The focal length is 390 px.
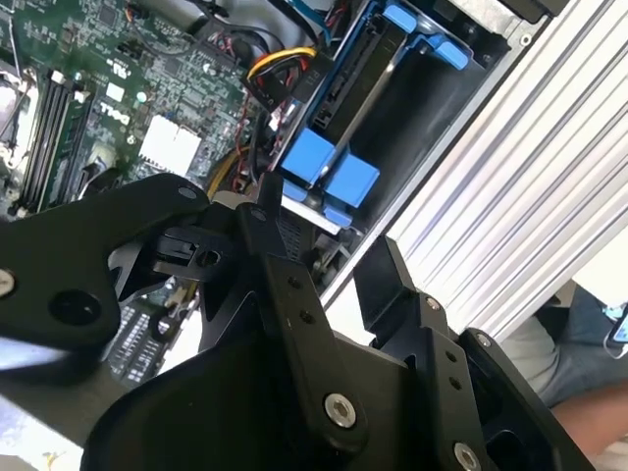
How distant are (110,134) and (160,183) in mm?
303

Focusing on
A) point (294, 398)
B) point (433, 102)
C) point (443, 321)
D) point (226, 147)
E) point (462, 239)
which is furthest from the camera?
point (462, 239)

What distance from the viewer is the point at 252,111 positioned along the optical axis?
340mm

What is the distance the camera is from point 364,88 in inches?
8.09

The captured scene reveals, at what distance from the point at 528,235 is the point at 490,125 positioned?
13.2 cm

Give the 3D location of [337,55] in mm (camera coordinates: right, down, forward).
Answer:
(12, -94, 202)

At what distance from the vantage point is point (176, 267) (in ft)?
0.324

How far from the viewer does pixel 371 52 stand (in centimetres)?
19.6

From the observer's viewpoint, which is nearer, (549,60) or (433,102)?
(433,102)

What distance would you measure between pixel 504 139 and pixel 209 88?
27.7 cm

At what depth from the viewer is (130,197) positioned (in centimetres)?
9.0

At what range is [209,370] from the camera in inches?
2.68

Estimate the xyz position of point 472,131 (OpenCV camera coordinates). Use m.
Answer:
(0.151, -0.098, 0.367)

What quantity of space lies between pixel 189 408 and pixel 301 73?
0.494 ft

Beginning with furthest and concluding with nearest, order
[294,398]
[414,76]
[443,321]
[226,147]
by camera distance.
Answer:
[226,147], [414,76], [443,321], [294,398]

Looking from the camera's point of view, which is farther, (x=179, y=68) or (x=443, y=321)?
(x=179, y=68)

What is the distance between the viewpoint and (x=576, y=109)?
35.3 centimetres

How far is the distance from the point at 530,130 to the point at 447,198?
3.84 inches

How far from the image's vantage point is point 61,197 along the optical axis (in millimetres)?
378

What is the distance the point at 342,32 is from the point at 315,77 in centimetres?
7.4

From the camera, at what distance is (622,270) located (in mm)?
549

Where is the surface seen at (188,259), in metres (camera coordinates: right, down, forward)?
(-0.032, 0.006, 0.100)
